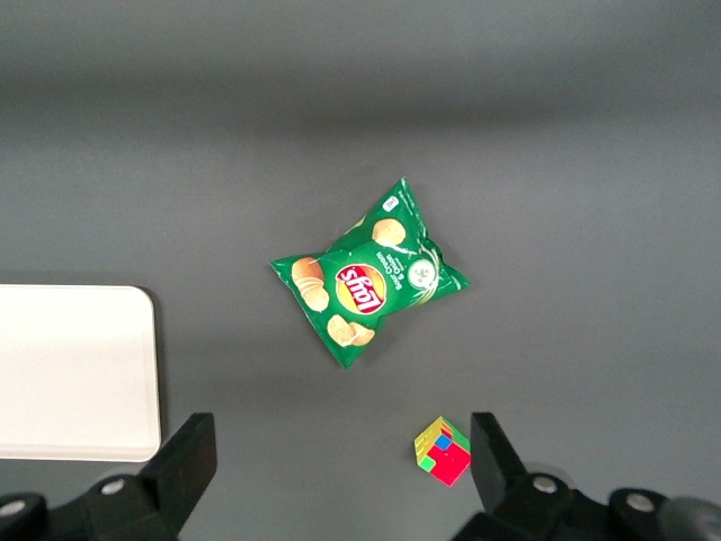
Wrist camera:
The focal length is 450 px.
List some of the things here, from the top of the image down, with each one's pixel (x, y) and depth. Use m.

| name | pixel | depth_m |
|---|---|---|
| green chip bag | [388, 263] | 0.495 |
| colorful puzzle cube | [442, 450] | 0.553 |

